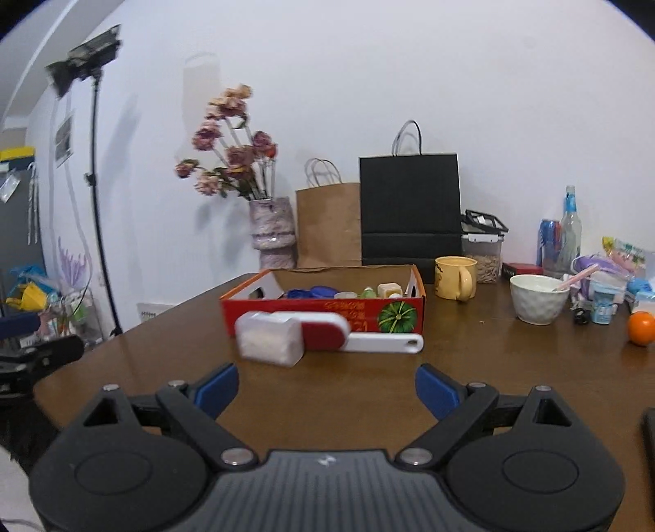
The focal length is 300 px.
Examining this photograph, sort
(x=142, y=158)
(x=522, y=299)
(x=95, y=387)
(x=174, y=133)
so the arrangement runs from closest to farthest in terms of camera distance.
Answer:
1. (x=95, y=387)
2. (x=522, y=299)
3. (x=174, y=133)
4. (x=142, y=158)

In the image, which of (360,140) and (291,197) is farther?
(291,197)

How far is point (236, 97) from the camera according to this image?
569 millimetres

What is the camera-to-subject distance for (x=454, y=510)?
3.9 centimetres

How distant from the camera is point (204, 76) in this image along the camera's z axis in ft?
2.881

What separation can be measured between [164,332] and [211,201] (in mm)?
647

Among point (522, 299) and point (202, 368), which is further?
point (522, 299)

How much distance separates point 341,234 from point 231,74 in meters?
0.740

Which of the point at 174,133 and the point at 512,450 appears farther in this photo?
the point at 174,133

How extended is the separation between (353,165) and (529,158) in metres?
0.517

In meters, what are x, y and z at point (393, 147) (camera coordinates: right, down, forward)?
(0.181, -0.416, 0.774)

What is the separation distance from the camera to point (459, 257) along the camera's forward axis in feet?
2.141

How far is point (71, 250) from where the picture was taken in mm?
1540

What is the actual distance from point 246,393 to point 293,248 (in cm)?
63.6

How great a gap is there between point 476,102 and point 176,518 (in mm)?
944

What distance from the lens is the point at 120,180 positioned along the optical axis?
3.862 feet

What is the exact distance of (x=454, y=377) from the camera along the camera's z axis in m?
0.342

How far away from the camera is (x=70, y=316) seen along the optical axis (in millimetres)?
1350

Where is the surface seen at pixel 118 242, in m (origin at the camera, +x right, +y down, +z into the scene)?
(-1.093, -0.278, 1.295)

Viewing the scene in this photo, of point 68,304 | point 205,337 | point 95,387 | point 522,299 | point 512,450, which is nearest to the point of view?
point 512,450

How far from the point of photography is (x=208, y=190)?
76.9 cm

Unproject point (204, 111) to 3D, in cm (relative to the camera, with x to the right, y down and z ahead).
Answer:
(-46.7, -69.0, 92.7)

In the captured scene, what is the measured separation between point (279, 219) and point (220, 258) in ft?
1.201
